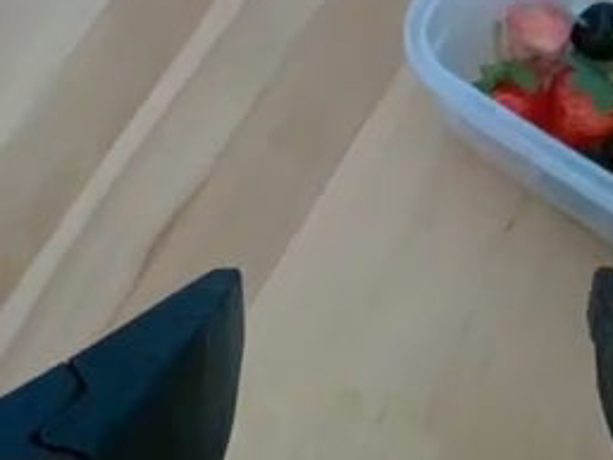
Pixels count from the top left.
The distance between the lens and the spot at pixel (301,411) is 30.6 cm.
As for the spot at pixel (22,132) and the spot at pixel (401,392), the farther away is the spot at pixel (22,132).
The photo places the spot at pixel (268,384) at a depth of 31.1 cm.
The straight-line distance between the spot at pixel (168,58) and the spot at pixel (268,384) is 15.5 cm.
From where the picture was taken, the spot at pixel (246,27) is about 35.2 cm away.
From where the picture was taken, the spot at pixel (168,58) is about 35.5 cm away.
Looking through the camera, the spot at pixel (15,268) is about 34.1 cm away.
